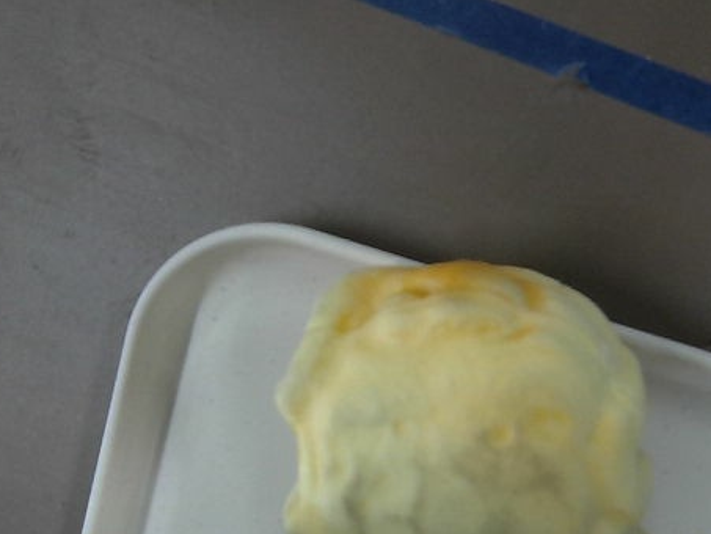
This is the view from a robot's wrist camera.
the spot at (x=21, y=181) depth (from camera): 18 centimeters
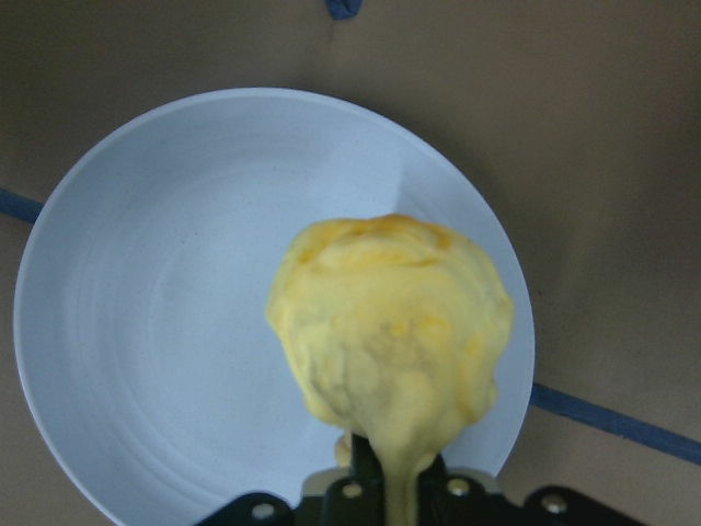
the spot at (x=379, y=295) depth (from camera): 14 centimeters
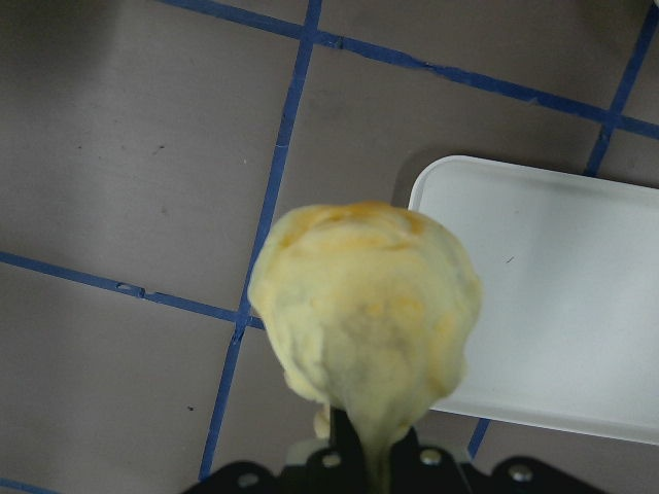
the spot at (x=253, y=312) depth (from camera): 41 centimeters
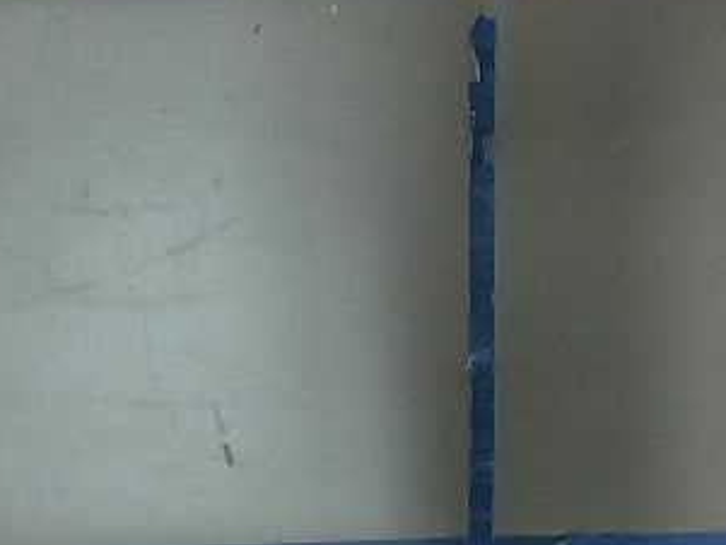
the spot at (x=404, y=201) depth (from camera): 43 centimeters
